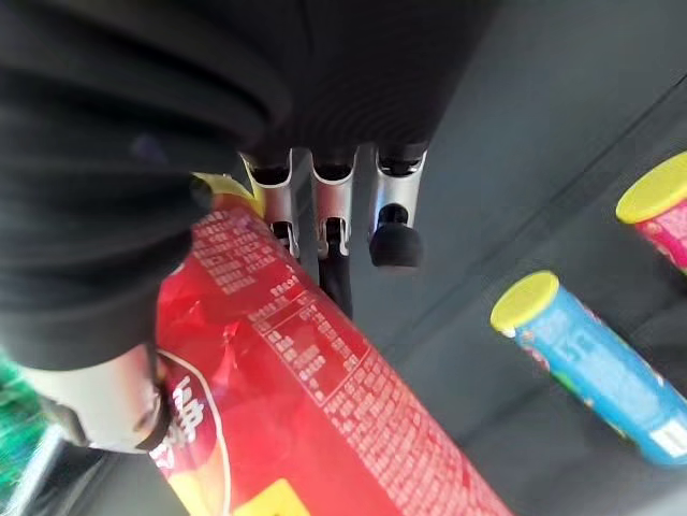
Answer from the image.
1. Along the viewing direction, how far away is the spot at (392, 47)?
5.6cm
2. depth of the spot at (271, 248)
11.2cm
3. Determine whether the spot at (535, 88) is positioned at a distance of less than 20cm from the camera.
nope
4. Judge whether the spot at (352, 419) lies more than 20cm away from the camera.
nope
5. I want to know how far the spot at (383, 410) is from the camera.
9.6cm
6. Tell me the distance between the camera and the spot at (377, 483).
8.4cm
